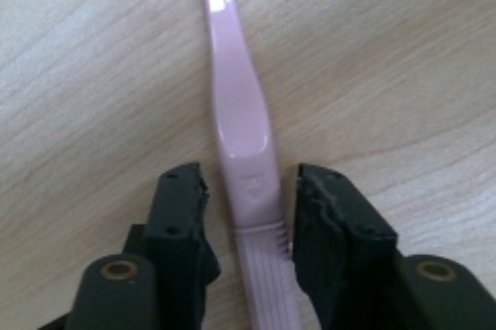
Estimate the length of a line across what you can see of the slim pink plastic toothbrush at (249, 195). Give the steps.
Physical size ≈ 1.1 cm
Opposite edges: (231, 199), (279, 191)
Size in pixels = sqrt((279 - 231)^2 + (199 - 191)^2) = 49 px
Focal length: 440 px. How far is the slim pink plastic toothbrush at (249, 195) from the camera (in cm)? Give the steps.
Distance = focal length * physical size / size in pixels = 440 * 1.1 / 49 = 9.9 cm
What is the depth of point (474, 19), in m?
0.098
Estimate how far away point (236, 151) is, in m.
0.101
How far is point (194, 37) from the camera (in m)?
0.096
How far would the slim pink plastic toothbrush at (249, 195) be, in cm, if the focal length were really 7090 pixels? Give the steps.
Distance = focal length * physical size / size in pixels = 7090 * 1.1 / 49 = 159.2 cm
